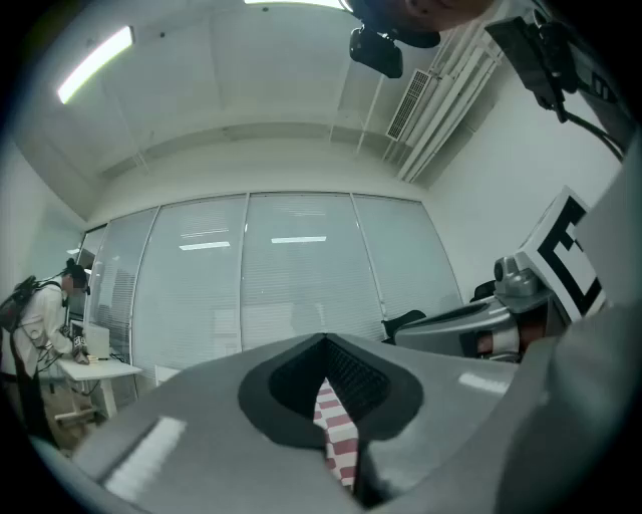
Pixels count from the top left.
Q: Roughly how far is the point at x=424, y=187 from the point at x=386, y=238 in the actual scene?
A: 1.22 meters
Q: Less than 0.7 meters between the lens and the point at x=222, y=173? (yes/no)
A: no
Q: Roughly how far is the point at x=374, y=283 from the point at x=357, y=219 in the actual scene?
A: 0.61 meters
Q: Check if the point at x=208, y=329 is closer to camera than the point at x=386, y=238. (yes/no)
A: yes
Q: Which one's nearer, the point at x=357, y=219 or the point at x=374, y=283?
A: the point at x=374, y=283
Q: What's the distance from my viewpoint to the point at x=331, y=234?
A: 1.26 meters
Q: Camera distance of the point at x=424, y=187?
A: 1.75 meters
